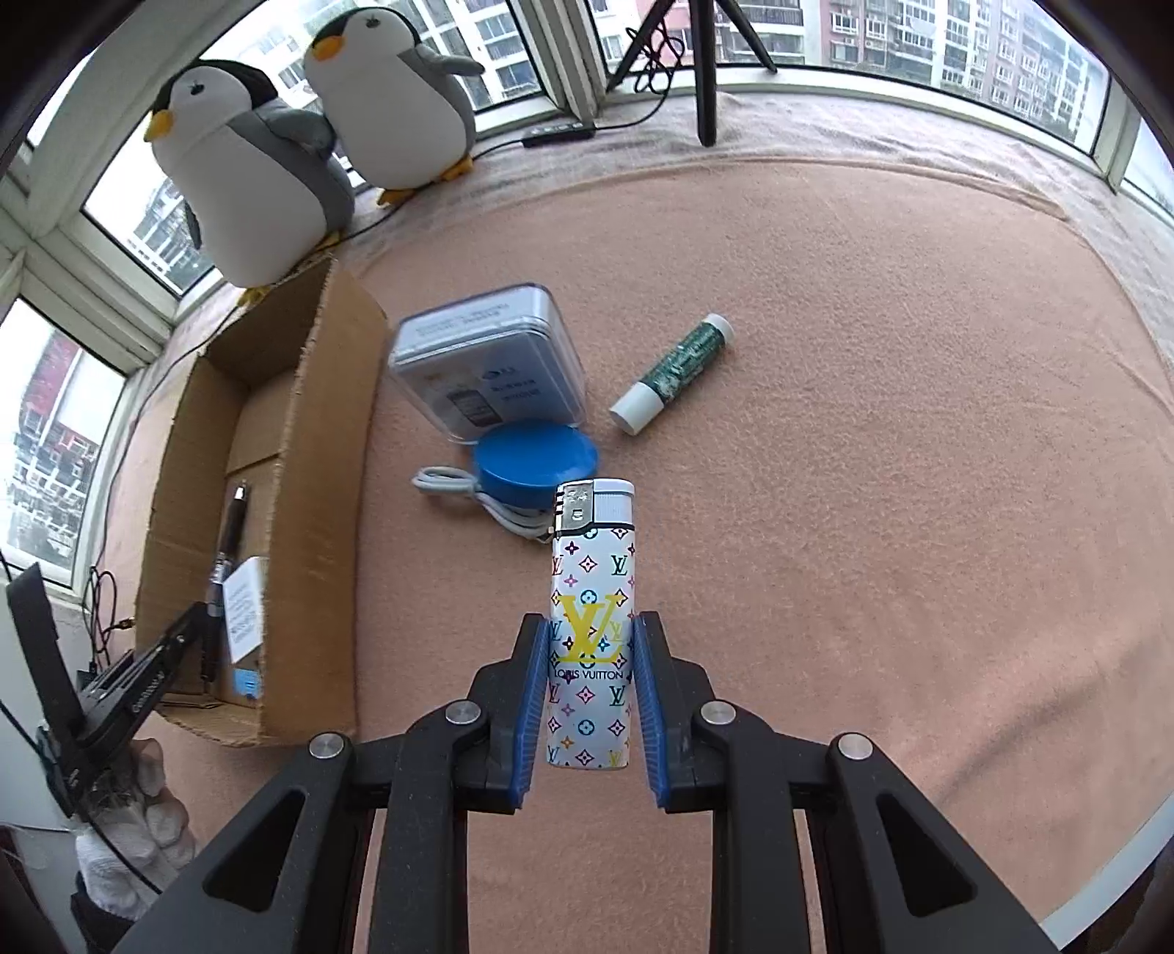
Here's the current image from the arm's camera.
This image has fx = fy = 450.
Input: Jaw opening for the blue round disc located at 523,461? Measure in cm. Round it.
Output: 5
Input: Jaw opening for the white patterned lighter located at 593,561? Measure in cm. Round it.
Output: 2
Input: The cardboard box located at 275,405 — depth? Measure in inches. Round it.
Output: 11
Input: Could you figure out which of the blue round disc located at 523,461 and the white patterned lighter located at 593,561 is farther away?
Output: blue round disc
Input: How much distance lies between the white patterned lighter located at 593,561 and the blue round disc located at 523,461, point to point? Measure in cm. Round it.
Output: 7
